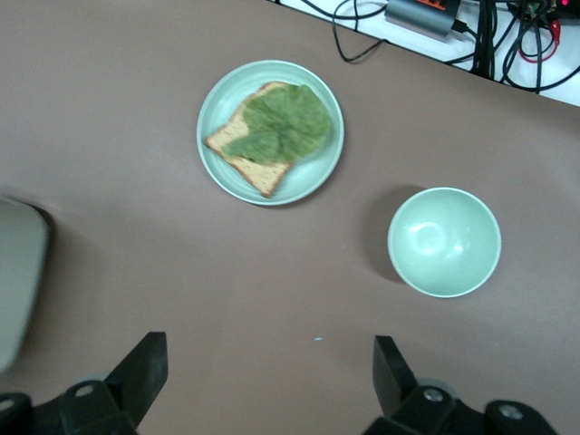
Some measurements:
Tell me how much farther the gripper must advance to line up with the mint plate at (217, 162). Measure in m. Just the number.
0.337
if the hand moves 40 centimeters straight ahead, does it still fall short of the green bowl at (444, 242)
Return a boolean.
False
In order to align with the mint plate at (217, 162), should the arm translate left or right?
left
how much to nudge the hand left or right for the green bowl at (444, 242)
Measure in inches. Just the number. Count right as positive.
8.3
